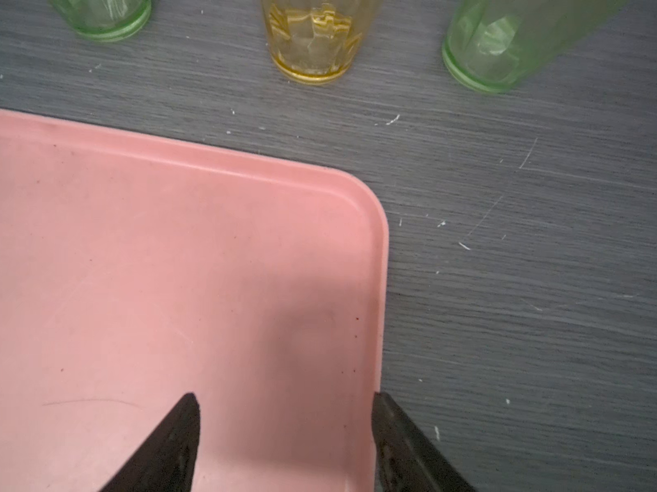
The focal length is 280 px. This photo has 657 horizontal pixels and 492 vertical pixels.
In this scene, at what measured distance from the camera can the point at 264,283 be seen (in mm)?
148

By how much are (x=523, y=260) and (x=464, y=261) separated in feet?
0.118

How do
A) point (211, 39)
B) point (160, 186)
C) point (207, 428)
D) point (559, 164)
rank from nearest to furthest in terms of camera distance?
point (207, 428), point (160, 186), point (211, 39), point (559, 164)

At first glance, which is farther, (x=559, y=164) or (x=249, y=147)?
(x=559, y=164)

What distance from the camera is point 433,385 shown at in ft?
0.500

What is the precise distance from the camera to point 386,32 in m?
0.208

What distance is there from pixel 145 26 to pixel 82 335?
0.639 ft

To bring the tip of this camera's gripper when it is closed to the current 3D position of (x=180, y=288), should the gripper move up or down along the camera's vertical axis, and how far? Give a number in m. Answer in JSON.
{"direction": "up", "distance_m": 0.029}

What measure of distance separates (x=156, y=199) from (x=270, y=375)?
113 mm

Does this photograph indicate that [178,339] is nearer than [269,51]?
Yes

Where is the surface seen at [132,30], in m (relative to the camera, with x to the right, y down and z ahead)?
(-0.134, -0.139, 0.171)

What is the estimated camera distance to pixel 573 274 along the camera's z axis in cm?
18.4

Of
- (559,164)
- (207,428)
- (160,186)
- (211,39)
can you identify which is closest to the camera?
(207,428)

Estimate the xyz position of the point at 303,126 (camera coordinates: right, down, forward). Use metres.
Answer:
(-0.018, -0.072, 0.177)

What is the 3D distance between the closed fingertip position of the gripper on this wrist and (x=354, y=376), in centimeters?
6.0

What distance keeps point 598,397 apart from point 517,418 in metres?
0.047

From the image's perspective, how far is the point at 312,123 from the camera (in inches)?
7.05

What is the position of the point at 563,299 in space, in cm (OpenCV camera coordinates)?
(13.2, 2.9, 17.8)

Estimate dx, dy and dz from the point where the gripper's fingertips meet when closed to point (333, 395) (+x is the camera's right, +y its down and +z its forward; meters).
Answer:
(0.017, 0.020, 0.048)

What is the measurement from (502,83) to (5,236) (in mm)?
315

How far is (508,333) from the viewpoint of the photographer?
16.7 cm

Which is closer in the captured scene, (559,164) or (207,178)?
(207,178)

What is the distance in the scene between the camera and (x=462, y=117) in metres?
0.200

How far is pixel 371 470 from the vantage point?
13.1 cm

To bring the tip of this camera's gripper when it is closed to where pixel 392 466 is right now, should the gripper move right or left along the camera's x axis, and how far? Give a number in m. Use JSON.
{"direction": "right", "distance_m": 0.032}

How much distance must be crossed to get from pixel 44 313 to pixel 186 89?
0.148 metres

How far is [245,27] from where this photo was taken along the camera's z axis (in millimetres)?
189
